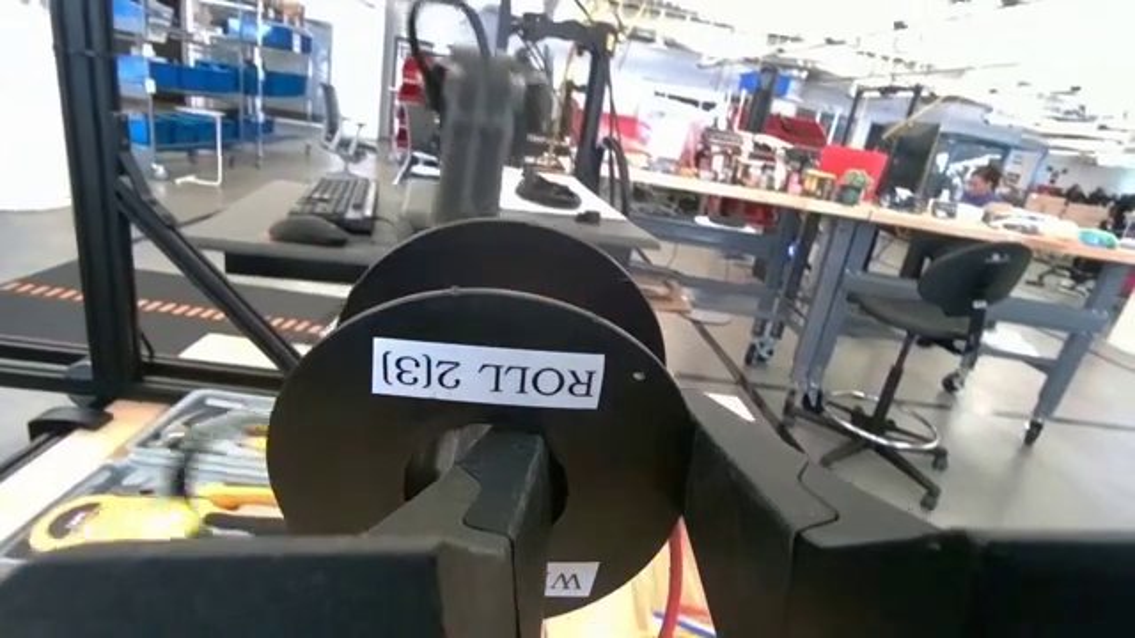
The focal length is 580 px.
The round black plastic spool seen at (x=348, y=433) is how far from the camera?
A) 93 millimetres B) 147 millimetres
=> A
